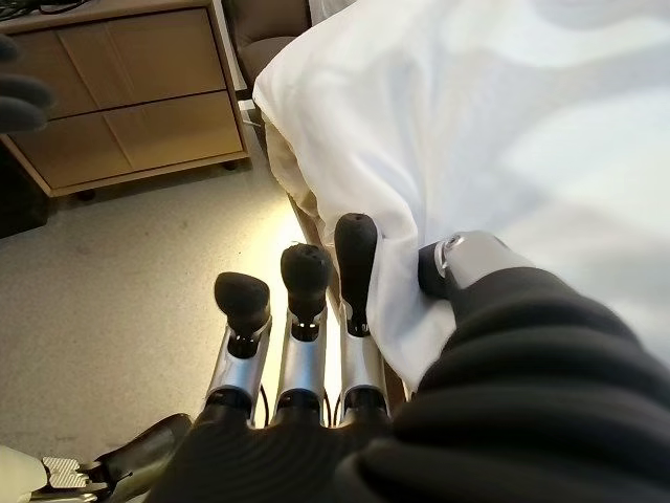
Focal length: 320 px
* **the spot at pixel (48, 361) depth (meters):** 0.564
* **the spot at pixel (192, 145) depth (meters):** 0.832
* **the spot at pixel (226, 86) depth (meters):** 0.763
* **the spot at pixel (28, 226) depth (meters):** 0.781
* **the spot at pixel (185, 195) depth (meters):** 0.801
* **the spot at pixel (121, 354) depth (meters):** 0.560
